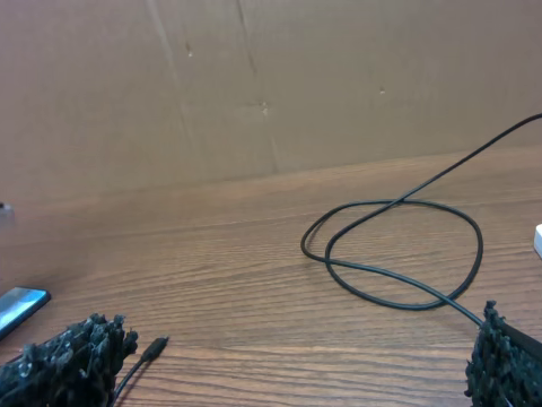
**Question:** Estimate, in the real 3D scene, the distance from the spot at pixel (180, 252) to the spot at pixel (88, 354).
1. 73.0 centimetres
2. 126.1 centimetres
3. 42.3 centimetres
**Answer:** 3. 42.3 centimetres

**Question:** Distance of the spot at pixel (88, 354) from the lens?
1. 13.9 centimetres
2. 8.3 centimetres
3. 23.1 centimetres
4. 5.0 centimetres
**Answer:** 2. 8.3 centimetres

**Question:** What is the depth value of the spot at pixel (180, 252)?
1. 49.7 centimetres
2. 101.2 centimetres
**Answer:** 1. 49.7 centimetres

**Question:** Depth estimate for the spot at pixel (538, 52), please.
1. 47.8 centimetres
2. 27.8 centimetres
3. 82.1 centimetres
4. 141.1 centimetres
**Answer:** 1. 47.8 centimetres

